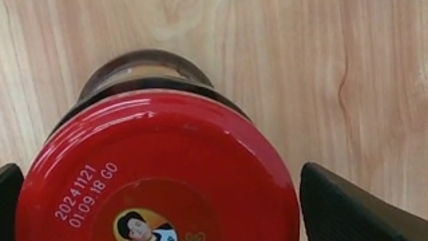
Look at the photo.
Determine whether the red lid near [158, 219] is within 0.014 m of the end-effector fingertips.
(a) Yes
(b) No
b
